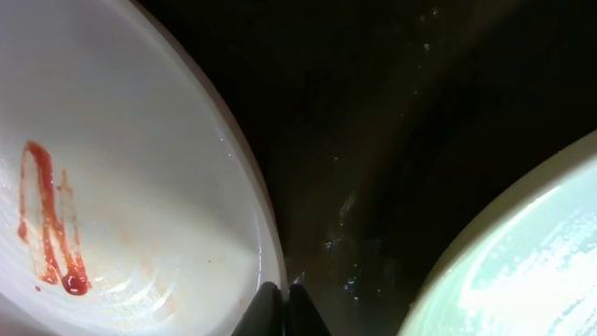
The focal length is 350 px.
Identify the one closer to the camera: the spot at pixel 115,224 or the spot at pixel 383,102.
The spot at pixel 383,102.
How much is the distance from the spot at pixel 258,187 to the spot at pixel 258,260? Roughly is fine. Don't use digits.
Two centimetres.
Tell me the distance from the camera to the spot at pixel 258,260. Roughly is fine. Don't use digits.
Eleven centimetres.
